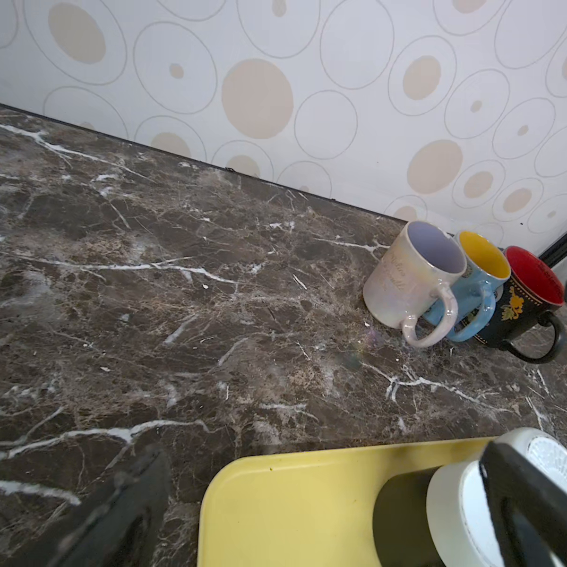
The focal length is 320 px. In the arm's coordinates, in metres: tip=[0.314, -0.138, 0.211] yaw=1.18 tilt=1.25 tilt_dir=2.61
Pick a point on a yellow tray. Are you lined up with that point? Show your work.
Yellow tray: pixel (287, 506)
Spot straight below the gripper: (215, 550)
Gap right in the image ≈ 0.052 m
Gap up in the image ≈ 0.028 m
Image right, in the arm's axes = (cos(yaw), sin(yaw)) = (cos(1.18), sin(1.18)) = (0.381, 0.925)
Image up, in the arm's axes = (-sin(yaw), cos(yaw)) = (-0.925, 0.381)
Move = gap right · image right + gap up · image up = 0.052 · (0.381, 0.925) + 0.028 · (-0.925, 0.381) = (-0.006, 0.059) m
New position = tip + move = (0.314, -0.138) + (-0.006, 0.059) = (0.308, -0.079) m
Length of the move = √((-0.006)² + 0.059²) = 0.059 m
Lined up (within 0.02 m)? 0.059 ≥ 0.02, so no
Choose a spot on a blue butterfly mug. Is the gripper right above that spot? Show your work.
Blue butterfly mug: pixel (489, 256)
Spot straight below the gripper: (215, 550)
Gap right in the image ≈ 0.294 m
Gap up in the image ≈ 0.307 m
Image right, in the arm's axes = (cos(yaw), sin(yaw)) = (cos(1.18), sin(1.18)) = (0.381, 0.925)
Image up, in the arm's axes = (-sin(yaw), cos(yaw)) = (-0.925, 0.381)
Move = gap right · image right + gap up · image up = 0.294 · (0.381, 0.925) + 0.307 · (-0.925, 0.381) = (-0.172, 0.389) m
New position = tip + move = (0.314, -0.138) + (-0.172, 0.389) = (0.142, 0.251) m
Length of the move = √((-0.172)² + 0.389²) = 0.425 m
Lined up (within 0.02 m)? 0.425 ≥ 0.02, so no
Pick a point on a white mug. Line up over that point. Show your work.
White mug: pixel (423, 262)
Spot straight below the gripper: (215, 550)
Gap right in the image ≈ 0.155 m
Gap up in the image ≈ 0.232 m
Image right, in the arm's axes = (cos(yaw), sin(yaw)) = (cos(1.18), sin(1.18)) = (0.381, 0.925)
Image up, in the arm's axes = (-sin(yaw), cos(yaw)) = (-0.925, 0.381)
Move = gap right · image right + gap up · image up = 0.155 · (0.381, 0.925) + 0.232 · (-0.925, 0.381) = (-0.156, 0.232) m
New position = tip + move = (0.314, -0.138) + (-0.156, 0.232) = (0.158, 0.094) m
Length of the move = √((-0.156)² + 0.232²) = 0.280 m
Lined up before moving (within 0.02 m)? 0.280 ≥ 0.02, so no
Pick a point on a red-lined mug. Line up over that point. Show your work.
Red-lined mug: pixel (530, 300)
Spot straight below the gripper: (215, 550)
Gap right in the image ≈ 0.338 m
Gap up in the image ≈ 0.247 m
Image right, in the arm's axes = (cos(yaw), sin(yaw)) = (cos(1.18), sin(1.18)) = (0.381, 0.925)
Image up, in the arm's axes = (-sin(yaw), cos(yaw)) = (-0.925, 0.381)
Move = gap right · image right + gap up · image up = 0.338 · (0.381, 0.925) + 0.247 · (-0.925, 0.381) = (-0.100, 0.407) m
New position = tip + move = (0.314, -0.138) + (-0.100, 0.407) = (0.214, 0.269) m
Length of the move = √((-0.100)² + 0.407²) = 0.419 m
Lined up before moving (within 0.02 m)? 0.419 ≥ 0.02, so no
